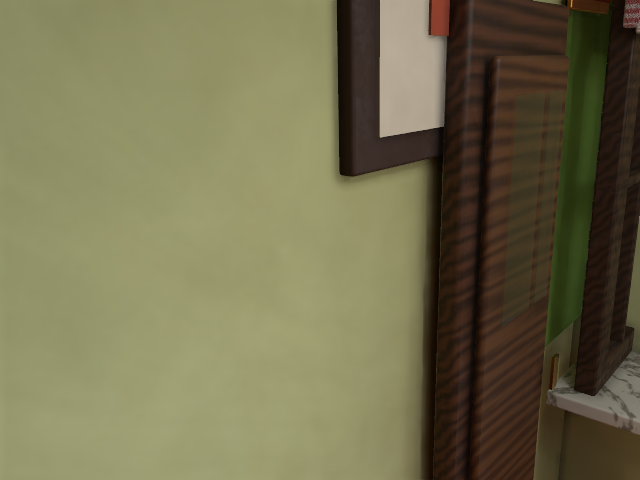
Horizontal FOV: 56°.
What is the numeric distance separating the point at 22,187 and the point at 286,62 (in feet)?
1.812

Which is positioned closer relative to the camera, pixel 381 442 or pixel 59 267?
pixel 59 267

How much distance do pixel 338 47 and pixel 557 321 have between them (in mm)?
1777

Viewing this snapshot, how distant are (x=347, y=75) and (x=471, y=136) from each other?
42.4 cm

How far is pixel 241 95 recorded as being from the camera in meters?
1.098

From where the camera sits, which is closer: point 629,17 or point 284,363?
point 284,363

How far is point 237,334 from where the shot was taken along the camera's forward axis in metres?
1.190

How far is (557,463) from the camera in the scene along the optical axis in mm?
3017

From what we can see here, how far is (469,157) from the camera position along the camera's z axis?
154.0 centimetres

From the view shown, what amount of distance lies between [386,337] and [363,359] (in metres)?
0.104

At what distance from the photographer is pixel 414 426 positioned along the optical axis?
1.811 meters

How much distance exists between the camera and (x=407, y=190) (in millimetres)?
1568

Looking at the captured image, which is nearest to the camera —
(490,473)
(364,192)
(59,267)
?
(59,267)

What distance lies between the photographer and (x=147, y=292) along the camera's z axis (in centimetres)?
101.5

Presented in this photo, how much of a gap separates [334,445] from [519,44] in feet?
3.839

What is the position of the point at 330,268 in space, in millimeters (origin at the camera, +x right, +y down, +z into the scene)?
(24, 65, 1379)

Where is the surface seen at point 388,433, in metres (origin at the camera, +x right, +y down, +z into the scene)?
(0.192, 0.544, 1.701)

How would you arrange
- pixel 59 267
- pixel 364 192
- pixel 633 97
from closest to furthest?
pixel 59 267 → pixel 364 192 → pixel 633 97

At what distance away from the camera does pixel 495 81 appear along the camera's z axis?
150.9cm

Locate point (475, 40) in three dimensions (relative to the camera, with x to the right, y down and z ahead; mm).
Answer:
(376, -483, 1465)

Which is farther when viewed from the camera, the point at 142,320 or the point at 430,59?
the point at 430,59

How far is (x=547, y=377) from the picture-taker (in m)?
2.677

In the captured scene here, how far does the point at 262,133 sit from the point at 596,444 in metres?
2.542
